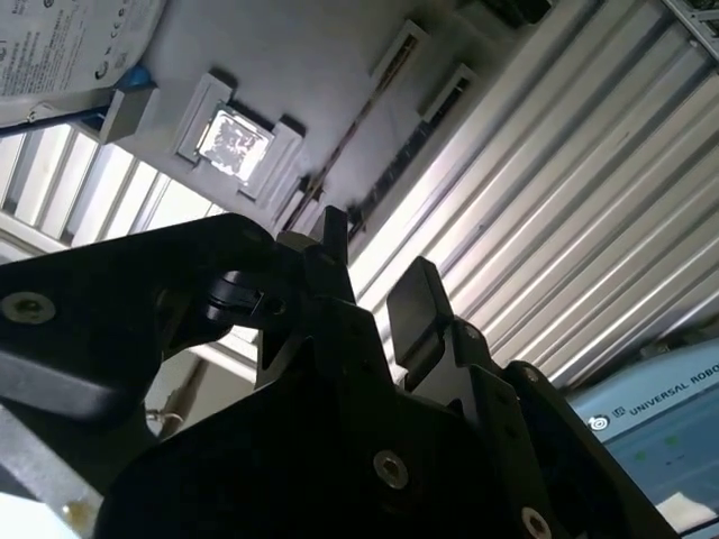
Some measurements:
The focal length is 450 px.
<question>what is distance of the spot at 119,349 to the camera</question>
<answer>about 67 mm</answer>
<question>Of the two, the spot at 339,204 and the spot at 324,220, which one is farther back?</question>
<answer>the spot at 339,204</answer>
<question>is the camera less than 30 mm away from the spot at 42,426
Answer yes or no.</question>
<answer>no</answer>
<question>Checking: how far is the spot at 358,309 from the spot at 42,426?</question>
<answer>about 59 mm</answer>
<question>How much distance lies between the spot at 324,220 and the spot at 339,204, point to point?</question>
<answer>about 159 mm</answer>
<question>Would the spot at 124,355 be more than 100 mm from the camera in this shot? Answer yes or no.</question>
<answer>no</answer>
